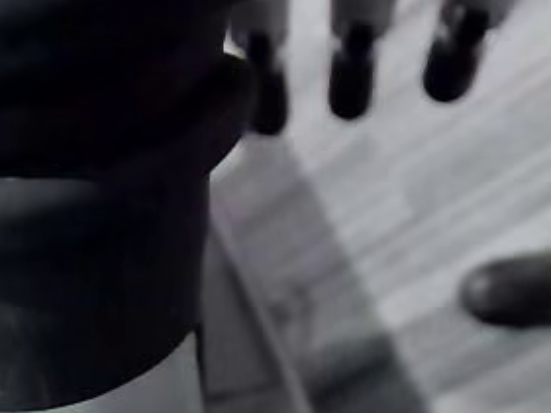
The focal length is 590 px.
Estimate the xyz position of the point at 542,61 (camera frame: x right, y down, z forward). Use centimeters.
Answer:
(25.6, -14.0, 54.4)

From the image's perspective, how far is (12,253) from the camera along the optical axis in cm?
5.8

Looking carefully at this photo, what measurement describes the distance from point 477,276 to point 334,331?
0.539 ft

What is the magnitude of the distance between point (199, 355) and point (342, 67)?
0.343ft

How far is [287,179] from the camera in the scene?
0.665m

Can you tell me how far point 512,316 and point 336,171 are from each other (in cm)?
22.9

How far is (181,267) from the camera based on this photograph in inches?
2.83

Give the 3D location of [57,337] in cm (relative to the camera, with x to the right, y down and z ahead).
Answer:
(-2.3, 1.4, 6.7)

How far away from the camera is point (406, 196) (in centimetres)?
59.9

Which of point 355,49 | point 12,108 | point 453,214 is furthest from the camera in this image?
point 453,214

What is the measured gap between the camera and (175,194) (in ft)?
0.212

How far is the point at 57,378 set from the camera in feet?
0.230

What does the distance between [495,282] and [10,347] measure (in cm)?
53.7

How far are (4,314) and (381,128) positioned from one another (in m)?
0.576

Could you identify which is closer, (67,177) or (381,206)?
(67,177)

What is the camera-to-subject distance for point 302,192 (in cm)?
65.5

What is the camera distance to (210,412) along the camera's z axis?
0.356 m

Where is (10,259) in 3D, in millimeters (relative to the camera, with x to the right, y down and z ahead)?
(-25, 5, 59)

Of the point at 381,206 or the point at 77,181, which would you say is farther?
the point at 381,206

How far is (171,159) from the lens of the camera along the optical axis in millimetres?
62

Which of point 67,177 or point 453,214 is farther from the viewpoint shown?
point 453,214

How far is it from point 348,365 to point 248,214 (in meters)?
0.201

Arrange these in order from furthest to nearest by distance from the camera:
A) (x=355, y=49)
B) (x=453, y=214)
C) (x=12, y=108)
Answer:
1. (x=453, y=214)
2. (x=355, y=49)
3. (x=12, y=108)
